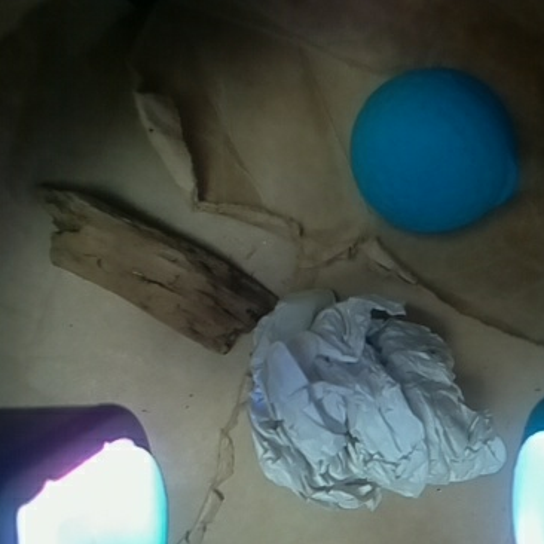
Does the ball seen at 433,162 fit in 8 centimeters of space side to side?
yes
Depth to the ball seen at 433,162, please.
around 112 millimeters
